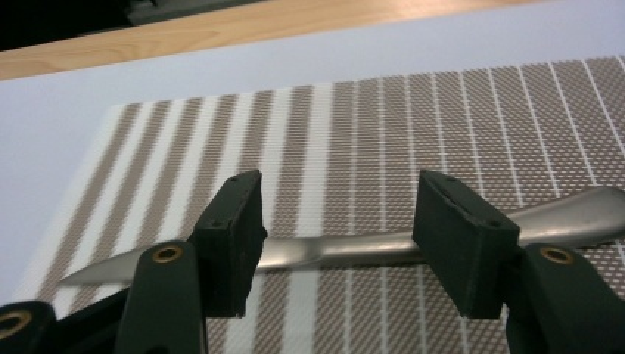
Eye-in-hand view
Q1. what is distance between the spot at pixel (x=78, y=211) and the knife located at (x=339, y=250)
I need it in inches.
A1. 5.7

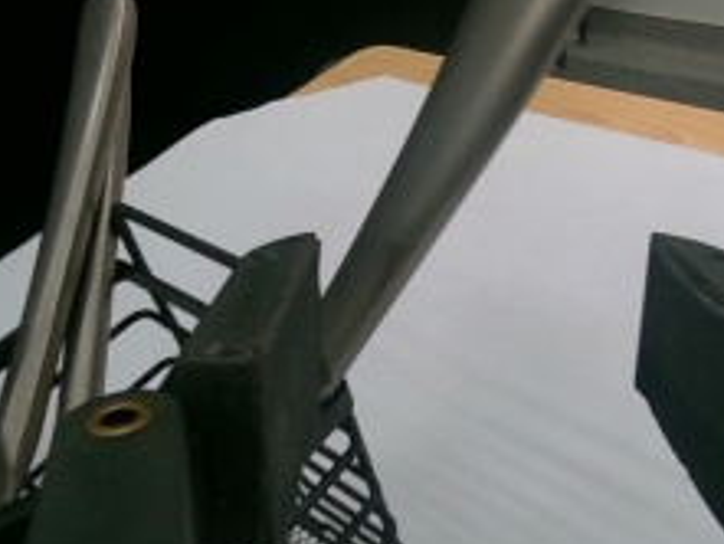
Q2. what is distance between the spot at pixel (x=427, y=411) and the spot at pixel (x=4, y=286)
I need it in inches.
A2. 10.9

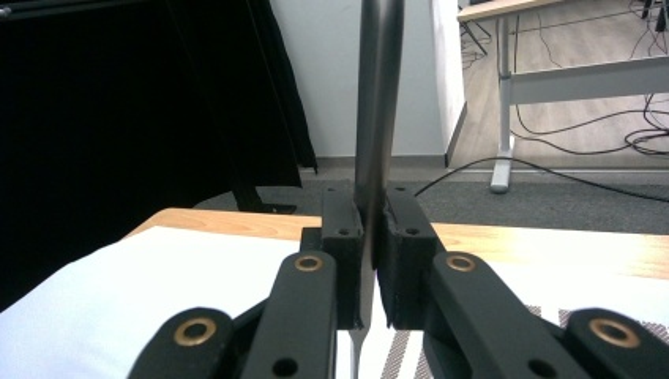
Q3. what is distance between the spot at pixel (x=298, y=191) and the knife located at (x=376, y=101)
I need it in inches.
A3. 72.1

